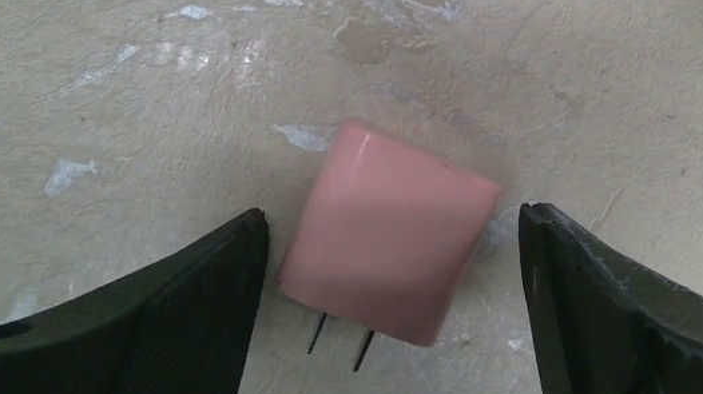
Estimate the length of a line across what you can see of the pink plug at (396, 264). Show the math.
Physical size ≈ 3.9 cm
Endpoints: (299, 222), (453, 289)
Size in pixels = √((453 − 299)² + (289 − 222)²) = 168 px
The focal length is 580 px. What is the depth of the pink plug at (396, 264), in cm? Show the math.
Depth = focal length × physical size / size in pixels = 580 × 3.9 / 168 = 13.5 cm
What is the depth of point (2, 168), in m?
0.140
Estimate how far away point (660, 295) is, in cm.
9.0
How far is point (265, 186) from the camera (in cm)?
15.1
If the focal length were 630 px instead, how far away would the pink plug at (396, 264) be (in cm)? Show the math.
Depth = focal length × physical size / size in pixels = 630 × 3.9 / 168 = 14.6 cm
